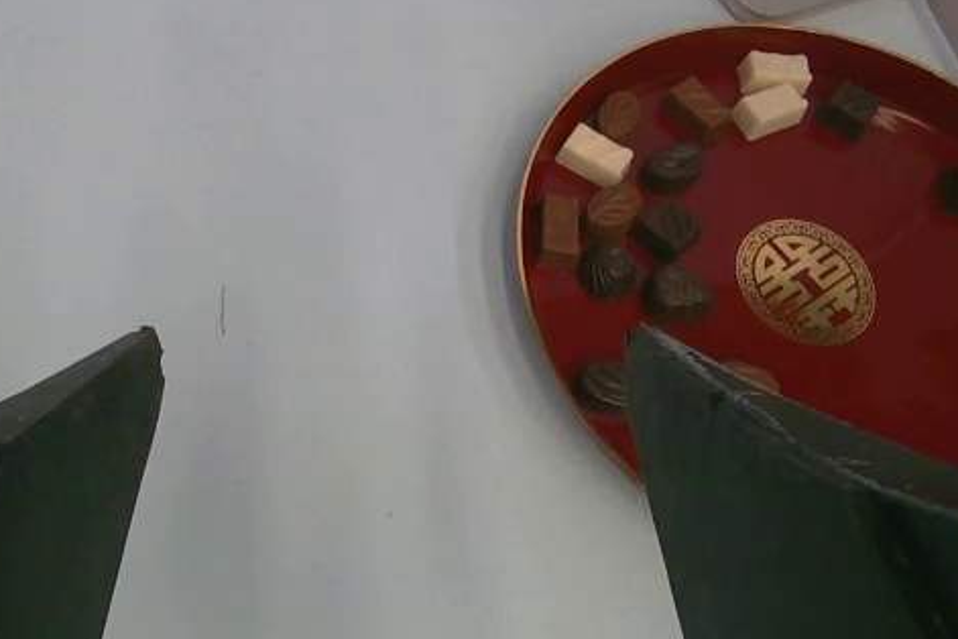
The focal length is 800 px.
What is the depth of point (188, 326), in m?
0.38
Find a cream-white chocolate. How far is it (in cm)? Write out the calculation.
Position in the image: (769, 110)
Opposite edges: (736, 123), (802, 98)
Span in the image = sqrt((802 - 736)^2 + (123 - 98)^2) = 71 px
True span: about 3.8 cm
Depth = focal length * true span / span in the image = 800 * 3.8 / 71 = 42.8 cm
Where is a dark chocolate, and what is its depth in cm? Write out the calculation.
Position in the image: (666, 226)
Opposite edges: (646, 248), (687, 207)
Span in the image = sqrt((687 - 646)^2 + (248 - 207)^2) = 58 px
True span: about 3.0 cm
Depth = focal length * true span / span in the image = 800 * 3.0 / 58 = 41.4 cm
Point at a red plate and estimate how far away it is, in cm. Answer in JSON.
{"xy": [950, 334], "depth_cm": 38.8}
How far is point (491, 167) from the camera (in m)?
0.43
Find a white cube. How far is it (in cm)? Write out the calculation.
Position in the image: (765, 70)
Opposite edges: (739, 73), (810, 73)
Span in the image = 810 - 739 = 71 px
True span: about 3.9 cm
Depth = focal length * true span / span in the image = 800 * 3.9 / 71 = 43.9 cm
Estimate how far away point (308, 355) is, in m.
0.37
